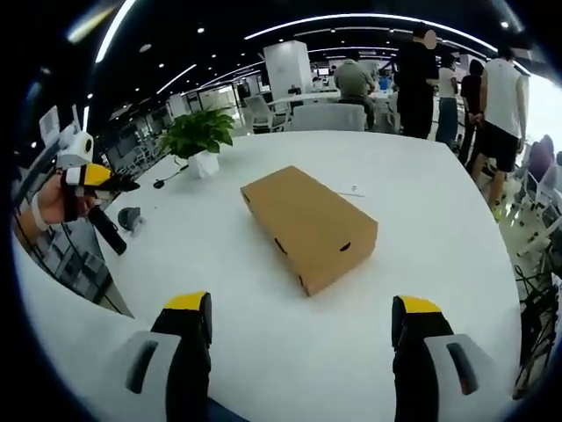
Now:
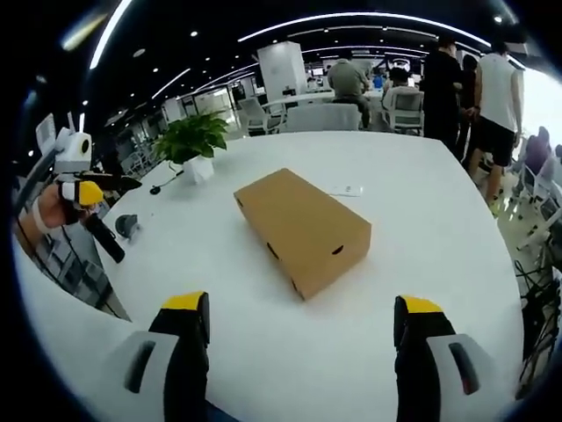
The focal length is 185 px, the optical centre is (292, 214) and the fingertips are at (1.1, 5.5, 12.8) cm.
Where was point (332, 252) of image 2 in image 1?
[340, 248]
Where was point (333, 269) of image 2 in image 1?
[339, 266]
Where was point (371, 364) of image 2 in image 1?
[371, 363]
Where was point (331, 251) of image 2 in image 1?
[339, 248]
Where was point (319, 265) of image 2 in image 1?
[326, 261]
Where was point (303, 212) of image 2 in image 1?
[311, 209]
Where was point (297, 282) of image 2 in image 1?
[303, 277]
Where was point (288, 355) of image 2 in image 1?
[291, 351]
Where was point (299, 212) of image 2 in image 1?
[306, 209]
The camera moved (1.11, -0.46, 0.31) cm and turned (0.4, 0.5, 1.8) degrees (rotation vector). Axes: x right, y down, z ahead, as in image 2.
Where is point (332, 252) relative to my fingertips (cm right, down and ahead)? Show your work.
Match in image 1: (340, 248)
Lens distortion: small
Corrected for the turn = (340, 248) rotated by (-0.4, -0.5, -1.8) degrees = (339, 248)
Parallax in x = 339 − 332 = 7 px, too small to triangulate
Estimated depth ≈ 26.2 cm
Right of the camera ≈ 5.9 cm
Down from the camera ≈ 5.5 cm
From the fingertips = (right, down, depth) − fingertips = (5.9, 5.5, 26.2) − (1.1, 5.5, 12.8) = (4.8, 0.0, 13.4) cm
Between the fingers? no
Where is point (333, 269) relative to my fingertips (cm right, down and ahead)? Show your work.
Match in image 1: (339, 266)
Lens distortion: small
Corrected for the turn = (339, 266) rotated by (-0.4, -0.5, -1.8) degrees = (339, 266)
Parallax in x = 339 − 333 = 6 px, too small to triangulate
Estimated depth ≈ 28.2 cm
Right of the camera ≈ 6.6 cm
Down from the camera ≈ 8.8 cm
From the fingertips = (right, down, depth) − fingertips = (6.6, 8.8, 28.2) − (1.1, 5.5, 12.8) = (5.5, 3.3, 15.4) cm
Between the fingers? no
